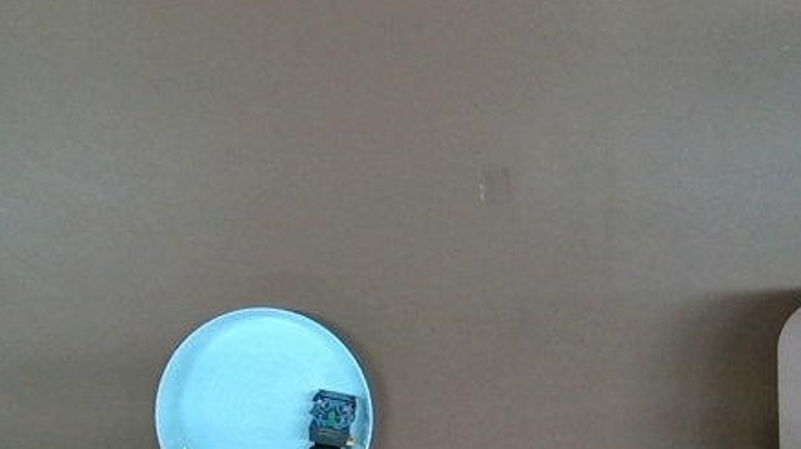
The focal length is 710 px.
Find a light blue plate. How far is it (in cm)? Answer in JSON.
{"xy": [226, 404], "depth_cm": 61.0}
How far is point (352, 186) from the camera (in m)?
0.601
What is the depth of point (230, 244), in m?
0.607
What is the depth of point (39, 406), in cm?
61.9
